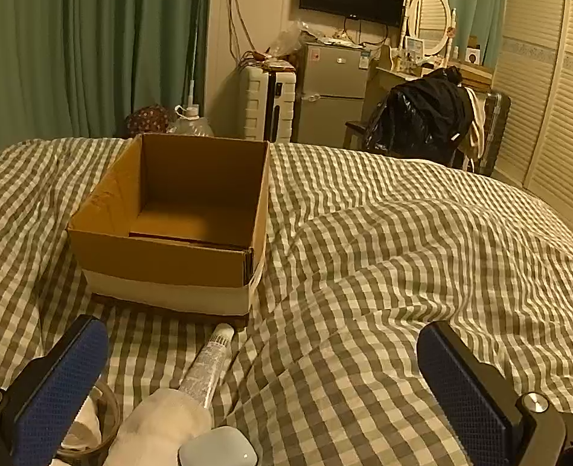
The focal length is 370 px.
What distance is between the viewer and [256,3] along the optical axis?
2.024m

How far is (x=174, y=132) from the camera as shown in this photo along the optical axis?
5.570 feet

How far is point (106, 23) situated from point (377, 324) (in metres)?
2.416

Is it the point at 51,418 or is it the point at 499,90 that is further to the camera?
the point at 499,90

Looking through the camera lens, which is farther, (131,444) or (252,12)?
(252,12)

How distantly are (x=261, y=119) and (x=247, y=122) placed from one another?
0.275 feet

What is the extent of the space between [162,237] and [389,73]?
208.3 centimetres

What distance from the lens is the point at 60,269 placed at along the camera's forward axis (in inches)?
15.48

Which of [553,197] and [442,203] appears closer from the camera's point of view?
[442,203]

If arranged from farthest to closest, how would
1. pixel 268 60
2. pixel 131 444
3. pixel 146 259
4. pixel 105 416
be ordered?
pixel 268 60, pixel 146 259, pixel 105 416, pixel 131 444

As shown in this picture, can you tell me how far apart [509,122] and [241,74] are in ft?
6.950

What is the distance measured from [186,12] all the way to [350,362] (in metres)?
2.413

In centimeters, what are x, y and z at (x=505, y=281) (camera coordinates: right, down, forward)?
(29.4, 6.8, 43.6)

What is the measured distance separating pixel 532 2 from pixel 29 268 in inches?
128.67

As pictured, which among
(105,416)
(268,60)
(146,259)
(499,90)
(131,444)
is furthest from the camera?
(499,90)

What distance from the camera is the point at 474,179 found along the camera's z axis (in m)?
0.763

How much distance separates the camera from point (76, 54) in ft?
6.135

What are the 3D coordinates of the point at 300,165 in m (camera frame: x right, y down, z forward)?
(0.025, -0.116, 0.641)

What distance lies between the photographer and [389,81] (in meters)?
2.140

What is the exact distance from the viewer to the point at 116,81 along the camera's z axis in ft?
6.992

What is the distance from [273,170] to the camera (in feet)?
2.045

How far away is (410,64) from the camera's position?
2218 millimetres

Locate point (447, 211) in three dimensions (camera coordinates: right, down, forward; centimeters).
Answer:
(21.9, -2.6, 47.3)
